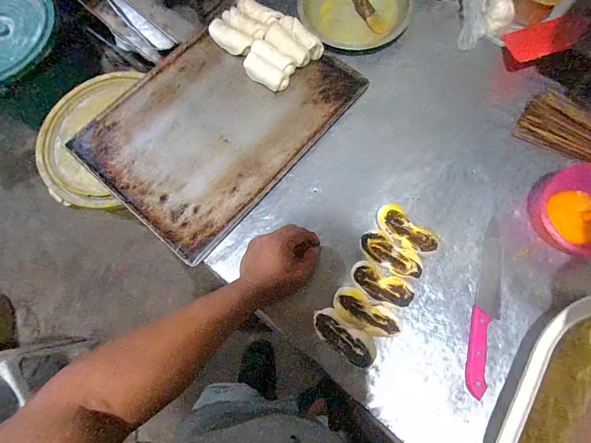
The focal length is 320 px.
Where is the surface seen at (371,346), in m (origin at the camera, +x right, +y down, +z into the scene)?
(0.108, 0.178, 0.463)

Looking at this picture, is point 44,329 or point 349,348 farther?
point 44,329

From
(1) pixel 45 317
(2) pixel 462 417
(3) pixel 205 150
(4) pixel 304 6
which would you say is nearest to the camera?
(2) pixel 462 417

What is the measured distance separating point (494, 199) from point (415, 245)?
16.8cm

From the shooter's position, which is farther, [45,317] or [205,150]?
[45,317]

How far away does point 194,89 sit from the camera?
0.601m

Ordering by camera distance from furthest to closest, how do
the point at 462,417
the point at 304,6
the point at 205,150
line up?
the point at 304,6
the point at 205,150
the point at 462,417

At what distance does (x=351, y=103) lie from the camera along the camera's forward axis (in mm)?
587

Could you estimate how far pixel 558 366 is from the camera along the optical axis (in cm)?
44.3

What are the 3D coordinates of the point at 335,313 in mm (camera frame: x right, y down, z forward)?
(58, 133, 471)

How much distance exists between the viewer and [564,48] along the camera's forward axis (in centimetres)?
55.7

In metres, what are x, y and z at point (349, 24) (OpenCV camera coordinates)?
(0.104, -0.380, 0.625)

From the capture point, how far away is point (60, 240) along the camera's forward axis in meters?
1.519

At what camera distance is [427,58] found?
609 mm

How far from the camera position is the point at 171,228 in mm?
523

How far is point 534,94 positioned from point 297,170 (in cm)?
43.9

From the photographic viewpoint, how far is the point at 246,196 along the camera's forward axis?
0.542 metres

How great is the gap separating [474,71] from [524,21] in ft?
0.439

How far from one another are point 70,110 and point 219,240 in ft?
2.665

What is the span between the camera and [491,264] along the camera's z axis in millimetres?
504

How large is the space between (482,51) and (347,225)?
41.4 centimetres

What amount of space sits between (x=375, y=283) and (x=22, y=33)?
1459mm

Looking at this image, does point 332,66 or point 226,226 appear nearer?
point 226,226
